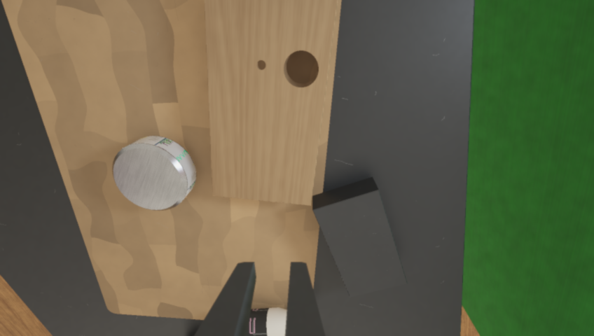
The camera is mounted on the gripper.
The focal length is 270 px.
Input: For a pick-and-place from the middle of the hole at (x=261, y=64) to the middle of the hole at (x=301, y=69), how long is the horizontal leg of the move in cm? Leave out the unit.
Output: 3.7
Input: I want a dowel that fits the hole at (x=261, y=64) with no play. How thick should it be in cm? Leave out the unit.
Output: 0.9
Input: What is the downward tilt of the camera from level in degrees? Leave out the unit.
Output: 66
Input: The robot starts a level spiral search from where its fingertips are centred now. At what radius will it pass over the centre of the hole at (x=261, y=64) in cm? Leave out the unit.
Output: 6.0
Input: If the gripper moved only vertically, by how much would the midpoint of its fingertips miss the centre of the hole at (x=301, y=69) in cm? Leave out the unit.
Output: 4.6
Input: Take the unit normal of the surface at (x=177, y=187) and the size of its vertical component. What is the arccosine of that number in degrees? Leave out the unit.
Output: 0
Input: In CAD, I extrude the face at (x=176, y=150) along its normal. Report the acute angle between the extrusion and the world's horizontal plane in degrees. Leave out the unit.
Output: 0
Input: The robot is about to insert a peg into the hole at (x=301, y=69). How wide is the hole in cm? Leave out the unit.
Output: 3.3
